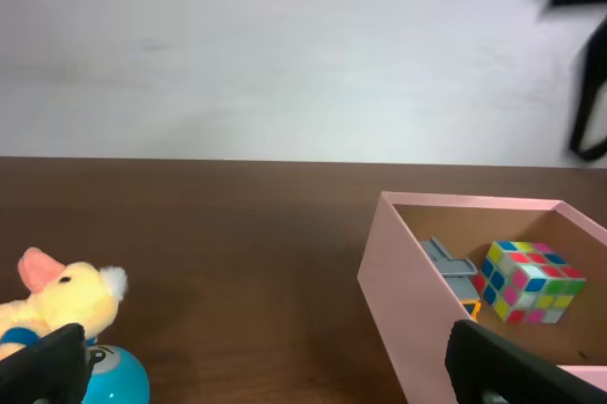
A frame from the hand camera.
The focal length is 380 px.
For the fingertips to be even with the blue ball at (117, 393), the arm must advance 0.07 meters.
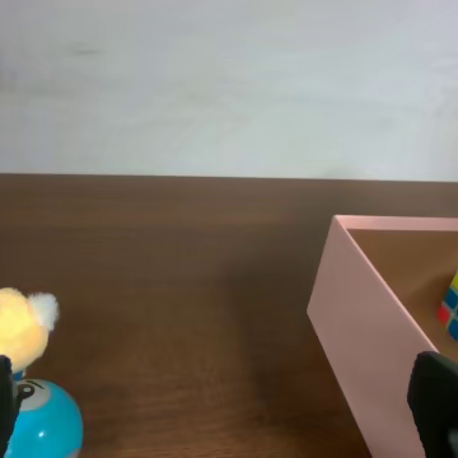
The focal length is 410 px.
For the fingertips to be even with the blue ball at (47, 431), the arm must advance 0.07 meters.
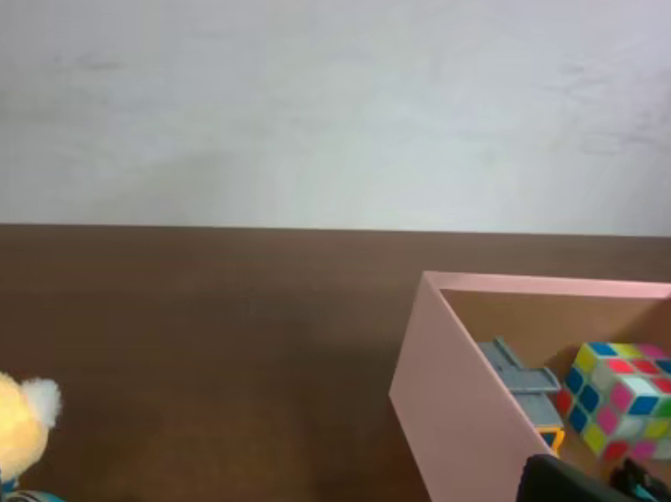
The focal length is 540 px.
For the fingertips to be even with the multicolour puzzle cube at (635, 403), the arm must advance 0.20 meters.
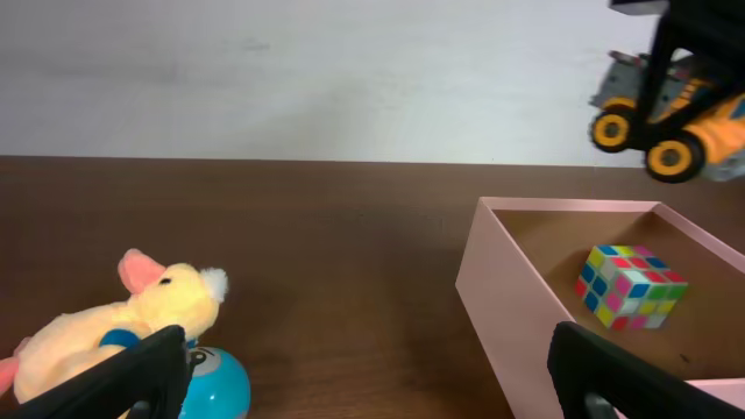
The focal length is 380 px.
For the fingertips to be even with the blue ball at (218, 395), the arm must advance 0.07 meters.
